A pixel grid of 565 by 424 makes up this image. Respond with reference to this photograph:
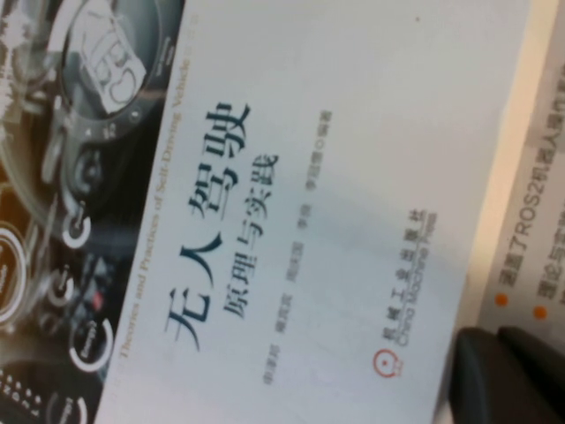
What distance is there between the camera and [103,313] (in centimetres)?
17.2

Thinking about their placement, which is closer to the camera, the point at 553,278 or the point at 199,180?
the point at 553,278

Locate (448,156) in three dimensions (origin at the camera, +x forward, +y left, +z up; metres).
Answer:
(0.117, -0.037, 0.015)

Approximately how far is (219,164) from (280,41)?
0.120 feet

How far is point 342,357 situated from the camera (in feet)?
0.417

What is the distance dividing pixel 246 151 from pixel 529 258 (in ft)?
0.247

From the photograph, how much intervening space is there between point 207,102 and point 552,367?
0.354 ft

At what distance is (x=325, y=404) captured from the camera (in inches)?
5.08

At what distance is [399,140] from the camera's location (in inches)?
4.82

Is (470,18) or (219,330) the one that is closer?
(470,18)

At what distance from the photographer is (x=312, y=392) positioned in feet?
0.429

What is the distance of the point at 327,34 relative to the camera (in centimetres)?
13.4

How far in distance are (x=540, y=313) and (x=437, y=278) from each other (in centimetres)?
2.9

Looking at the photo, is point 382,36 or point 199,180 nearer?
point 382,36

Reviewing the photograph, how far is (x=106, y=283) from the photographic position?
172mm

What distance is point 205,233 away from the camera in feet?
0.495

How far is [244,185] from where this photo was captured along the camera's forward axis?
0.144 m

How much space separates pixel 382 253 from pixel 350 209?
0.013 metres

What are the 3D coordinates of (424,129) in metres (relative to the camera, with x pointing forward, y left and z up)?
(0.120, -0.032, 0.021)

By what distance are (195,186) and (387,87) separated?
0.061 metres

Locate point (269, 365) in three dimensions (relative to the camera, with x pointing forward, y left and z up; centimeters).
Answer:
(13.7, 0.3, -3.6)
